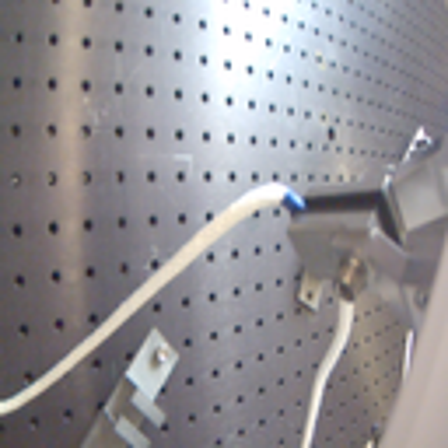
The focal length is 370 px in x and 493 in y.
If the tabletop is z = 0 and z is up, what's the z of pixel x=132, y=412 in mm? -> 18
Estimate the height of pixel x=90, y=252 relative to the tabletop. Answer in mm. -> 0
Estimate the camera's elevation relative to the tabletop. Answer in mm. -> 256
